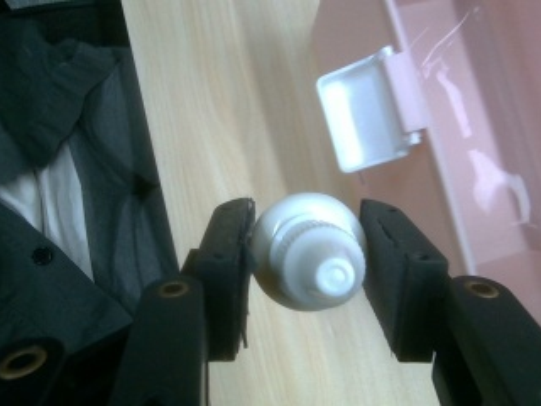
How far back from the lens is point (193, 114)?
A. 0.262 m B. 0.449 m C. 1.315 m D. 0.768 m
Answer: A.
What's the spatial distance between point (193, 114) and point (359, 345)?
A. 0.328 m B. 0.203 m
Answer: B.
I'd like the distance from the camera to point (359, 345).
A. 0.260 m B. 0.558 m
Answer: A.
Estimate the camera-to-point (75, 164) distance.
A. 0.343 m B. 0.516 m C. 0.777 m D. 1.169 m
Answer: A.
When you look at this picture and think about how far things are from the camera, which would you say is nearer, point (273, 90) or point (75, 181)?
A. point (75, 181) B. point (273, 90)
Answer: B.
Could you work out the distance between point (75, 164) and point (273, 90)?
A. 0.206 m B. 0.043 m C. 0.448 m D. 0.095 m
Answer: A.
